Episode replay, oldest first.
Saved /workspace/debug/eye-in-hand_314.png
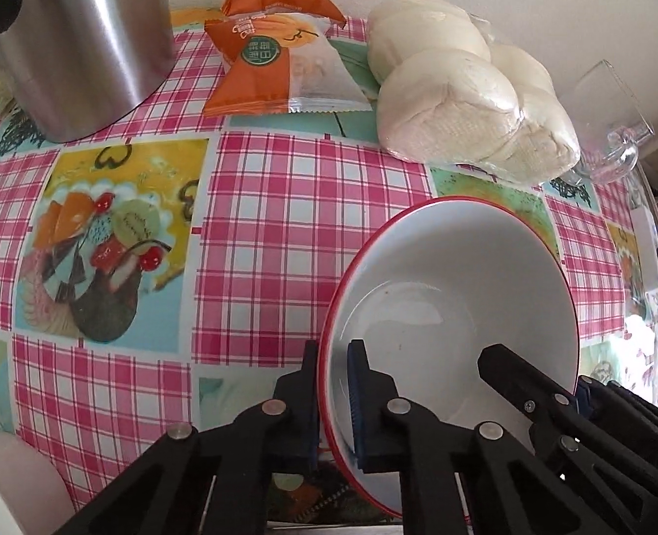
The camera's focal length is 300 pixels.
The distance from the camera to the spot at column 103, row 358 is 11.0 centimeters.
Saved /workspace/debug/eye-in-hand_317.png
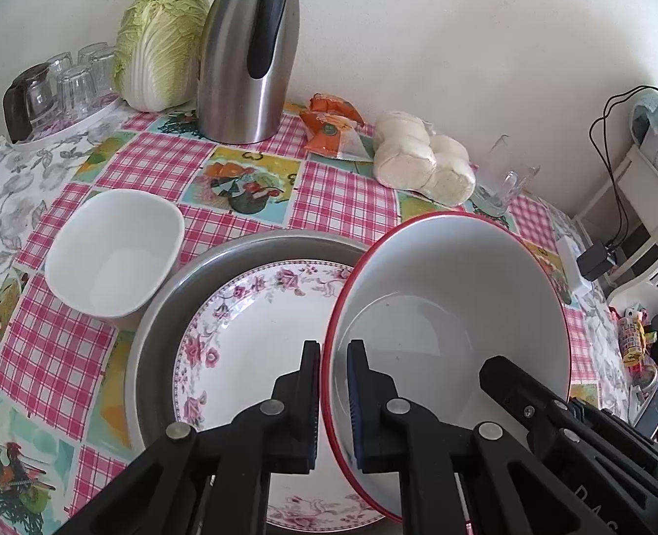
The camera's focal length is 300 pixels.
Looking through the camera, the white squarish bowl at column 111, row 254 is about 22.6 centimeters away.
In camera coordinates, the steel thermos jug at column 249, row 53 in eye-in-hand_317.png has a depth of 23.9 centimeters.
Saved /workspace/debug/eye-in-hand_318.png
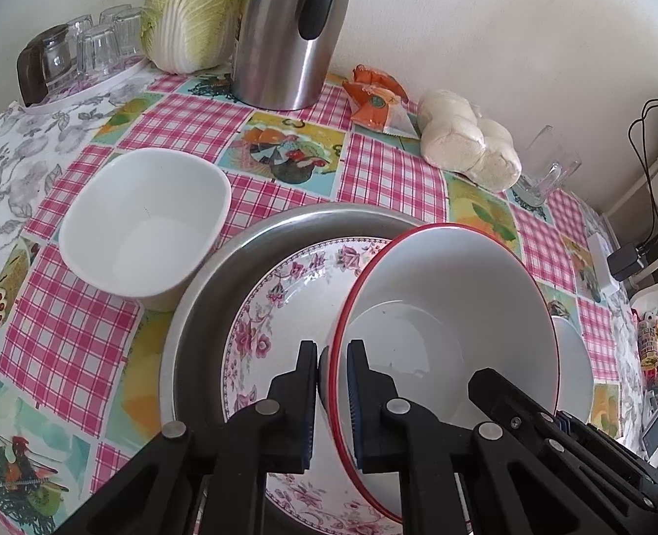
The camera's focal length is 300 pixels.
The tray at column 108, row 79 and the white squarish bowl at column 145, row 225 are 30.0 centimeters apart.
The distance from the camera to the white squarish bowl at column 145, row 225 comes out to 21.4 centimeters.
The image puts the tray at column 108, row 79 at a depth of 28.4 centimeters.
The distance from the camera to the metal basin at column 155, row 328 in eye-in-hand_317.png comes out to 16.0 centimeters.
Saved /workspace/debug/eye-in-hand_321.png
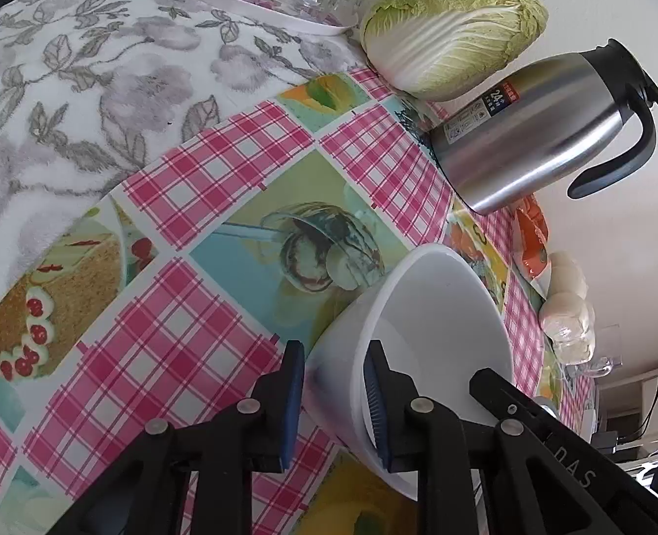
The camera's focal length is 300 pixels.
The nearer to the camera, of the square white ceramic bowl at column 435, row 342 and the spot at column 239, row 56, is the square white ceramic bowl at column 435, row 342.
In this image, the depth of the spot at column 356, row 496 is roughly 13.4 centimeters.
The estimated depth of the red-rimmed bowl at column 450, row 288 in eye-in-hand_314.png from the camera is 14.2 centimeters.
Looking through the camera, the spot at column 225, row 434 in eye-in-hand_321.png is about 6.2 centimeters away.
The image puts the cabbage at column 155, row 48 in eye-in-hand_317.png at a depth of 26.4 centimeters.
